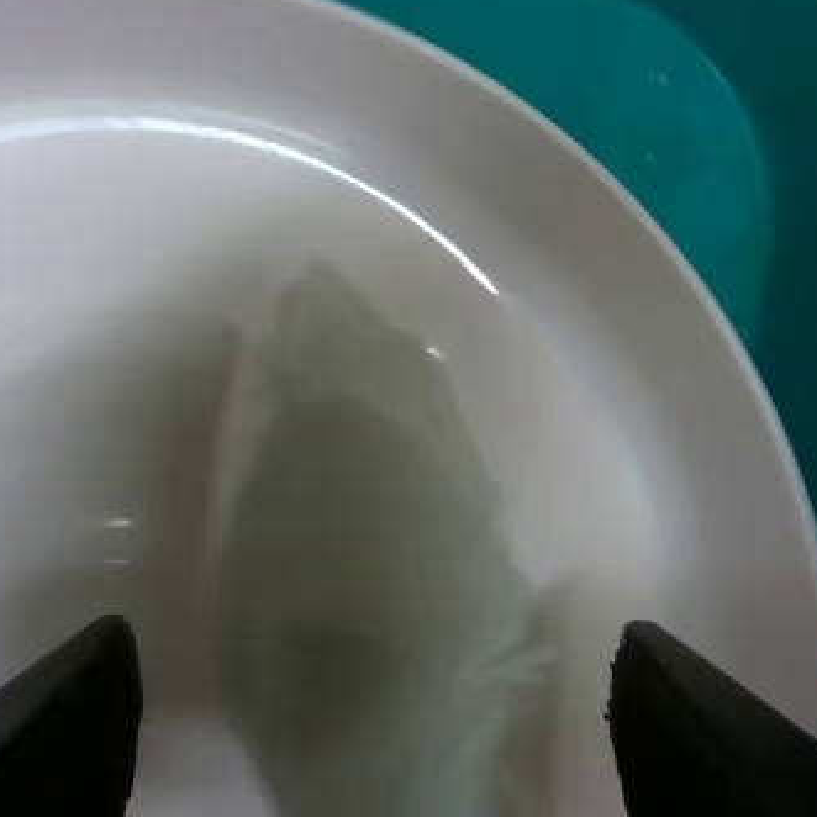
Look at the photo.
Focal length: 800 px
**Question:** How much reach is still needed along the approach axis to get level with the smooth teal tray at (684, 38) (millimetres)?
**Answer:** 70

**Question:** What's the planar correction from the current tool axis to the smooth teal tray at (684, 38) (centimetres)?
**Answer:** 5.1 right; 6.6 up

